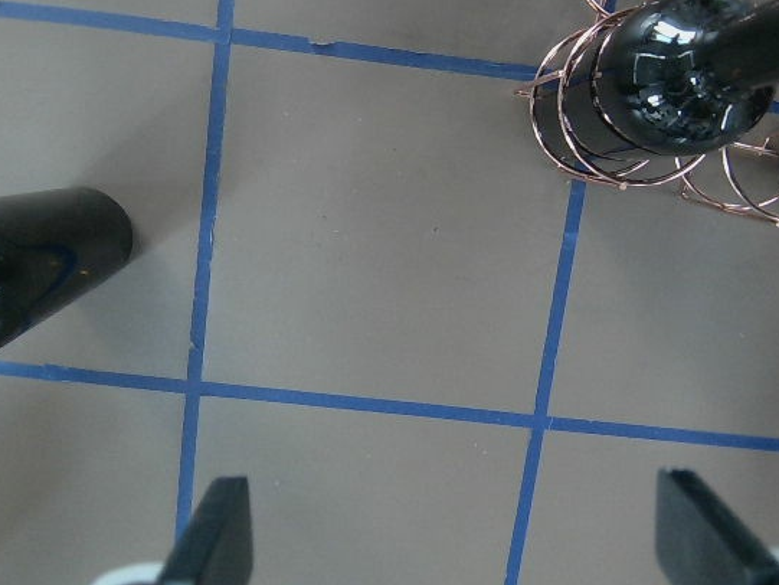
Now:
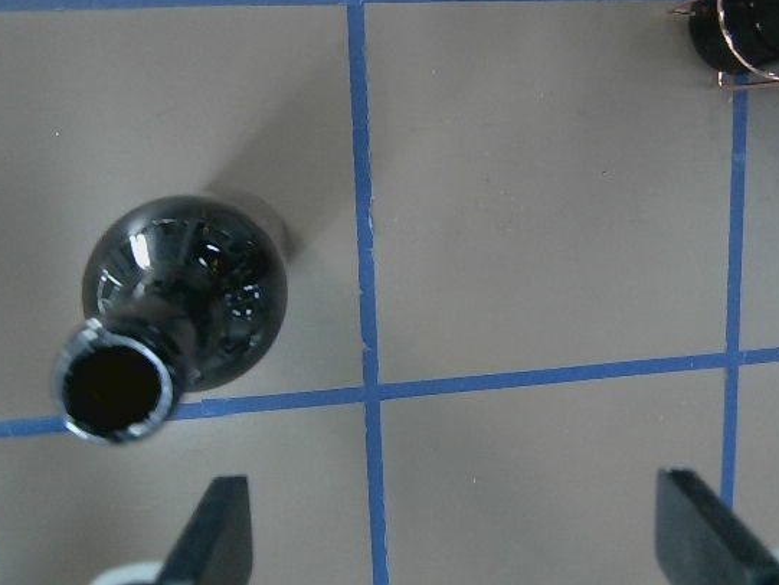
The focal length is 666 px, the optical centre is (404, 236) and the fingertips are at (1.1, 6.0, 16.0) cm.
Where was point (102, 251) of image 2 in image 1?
out of view
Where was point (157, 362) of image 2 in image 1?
out of view
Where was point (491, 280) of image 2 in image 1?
[316, 307]
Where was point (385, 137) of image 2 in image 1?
[235, 165]
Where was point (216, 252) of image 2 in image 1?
out of view
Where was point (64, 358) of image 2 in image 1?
out of view
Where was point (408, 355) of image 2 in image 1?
[230, 360]
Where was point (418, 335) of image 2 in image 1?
[242, 344]
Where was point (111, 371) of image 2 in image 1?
out of view
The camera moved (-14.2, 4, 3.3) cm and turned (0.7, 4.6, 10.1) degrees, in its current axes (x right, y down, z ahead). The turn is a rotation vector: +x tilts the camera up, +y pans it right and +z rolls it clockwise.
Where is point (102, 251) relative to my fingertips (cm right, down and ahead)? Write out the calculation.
Same point in image 1: out of view, so can't triangulate
Depth by eye ≈ 23.7 cm
Right of the camera = (x - centre x) * depth / focal length = (102 - 404) * 23.7 / 666 = -10.7 cm
Down from the camera = (y - centre y) * depth / focal length = (251 - 236) * 23.7 / 666 = 0.5 cm
Offset = (right, down, depth) - fingertips = (-10.7, 0.5, 23.7) - (1.1, 6.0, 16.0) = (-11.8, -5.5, 7.7) cm
Between the fingers? no
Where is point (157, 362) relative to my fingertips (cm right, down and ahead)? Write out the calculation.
Same point in image 1: out of view, so can't triangulate
Depth by eye ≈ 14.9 cm
Right of the camera = (x - centre x) * depth / focal length = (157 - 404) * 14.9 / 666 = -5.5 cm
Down from the camera = (y - centre y) * depth / focal length = (362 - 236) * 14.9 / 666 = 2.8 cm
Offset = (right, down, depth) - fingertips = (-5.5, 2.8, 14.9) - (1.1, 6.0, 16.0) = (-6.6, -3.2, -1.1) cm
Between the fingers? no
